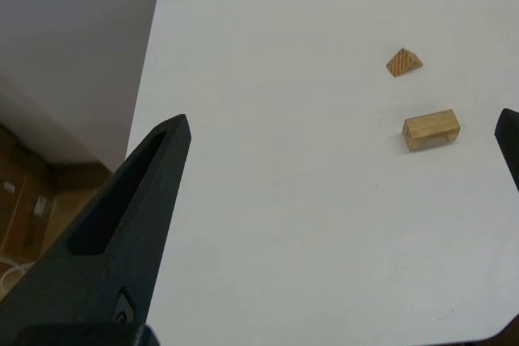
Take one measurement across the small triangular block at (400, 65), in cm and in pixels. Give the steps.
Real size ≈ 4.3 cm
Edges: (391, 74), (414, 54)
Size in the image = sqrt((414 - 391)^2 + (74 - 54)^2) = 30 px
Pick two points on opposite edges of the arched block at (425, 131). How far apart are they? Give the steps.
Real size ≈ 6.5 cm
Edges: (404, 136), (458, 124)
Size in the image = sqrt((458 - 404)^2 + (136 - 124)^2) = 55 px
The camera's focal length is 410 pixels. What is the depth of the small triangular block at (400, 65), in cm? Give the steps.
Depth = focal length * real size / size in the image = 410 * 4.3 / 30 = 58.8 cm
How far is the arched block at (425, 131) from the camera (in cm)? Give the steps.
Depth = focal length * real size / size in the image = 410 * 6.5 / 55 = 48.5 cm
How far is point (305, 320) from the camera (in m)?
0.409
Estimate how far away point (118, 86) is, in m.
0.930
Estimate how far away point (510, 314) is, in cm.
40.1
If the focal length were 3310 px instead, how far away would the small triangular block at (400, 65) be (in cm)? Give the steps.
Depth = focal length * real size / size in the image = 3310 * 4.3 / 30 = 474.4 cm
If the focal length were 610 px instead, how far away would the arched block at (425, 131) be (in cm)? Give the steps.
Depth = focal length * real size / size in the image = 610 * 6.5 / 55 = 72.1 cm
